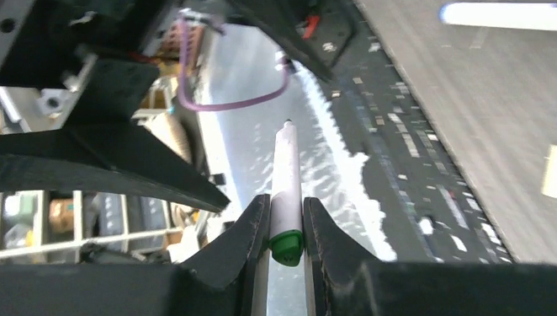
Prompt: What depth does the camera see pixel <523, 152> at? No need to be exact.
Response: 23 centimetres

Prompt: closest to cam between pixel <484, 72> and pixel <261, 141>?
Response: pixel <484, 72>

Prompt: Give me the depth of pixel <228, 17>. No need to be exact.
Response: 38 centimetres

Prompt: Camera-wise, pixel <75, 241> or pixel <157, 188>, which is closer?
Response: pixel <157, 188>

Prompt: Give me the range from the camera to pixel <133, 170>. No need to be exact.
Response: 17 centimetres

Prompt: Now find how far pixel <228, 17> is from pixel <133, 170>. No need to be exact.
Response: 25 centimetres

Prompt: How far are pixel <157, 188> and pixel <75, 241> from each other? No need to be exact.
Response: 344 centimetres

